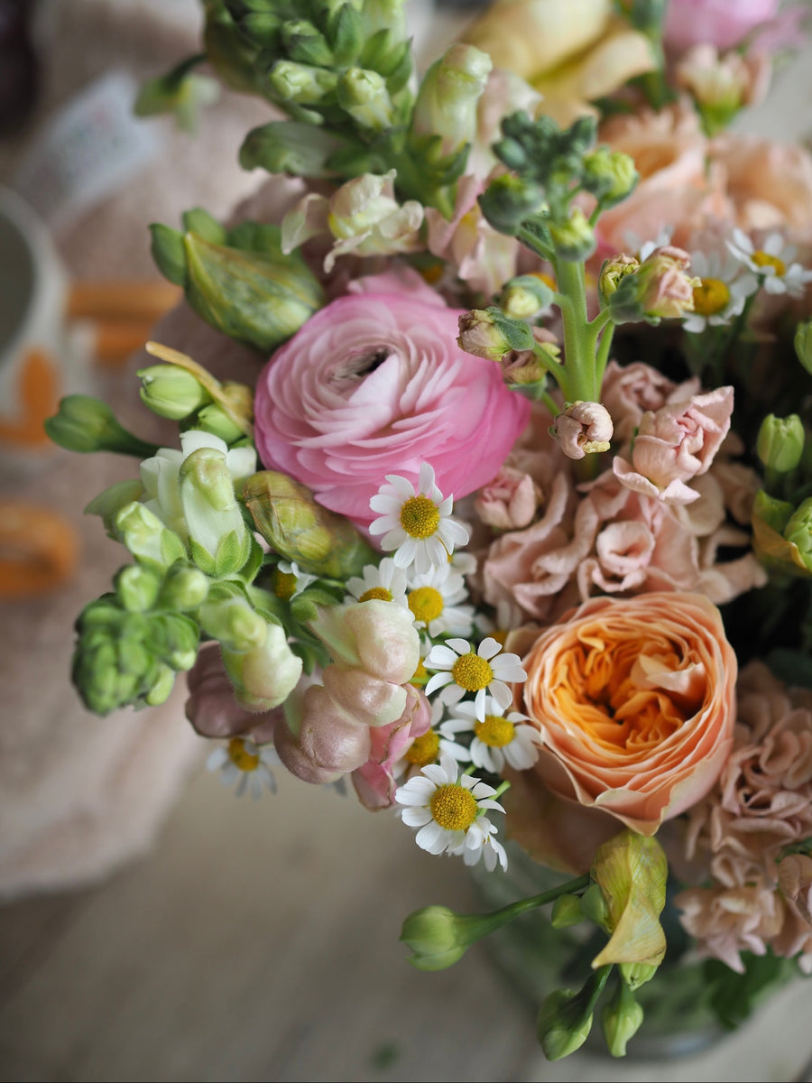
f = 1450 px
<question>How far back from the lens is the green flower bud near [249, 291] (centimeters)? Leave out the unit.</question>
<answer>32.4</answer>
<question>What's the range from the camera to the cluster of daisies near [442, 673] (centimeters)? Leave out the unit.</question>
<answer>30.3</answer>
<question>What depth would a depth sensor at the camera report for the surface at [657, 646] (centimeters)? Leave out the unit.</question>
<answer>31.3</answer>
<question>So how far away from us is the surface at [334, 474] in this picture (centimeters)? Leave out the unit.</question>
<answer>30.6</answer>
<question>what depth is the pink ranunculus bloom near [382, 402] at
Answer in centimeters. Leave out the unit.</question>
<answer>30.6</answer>
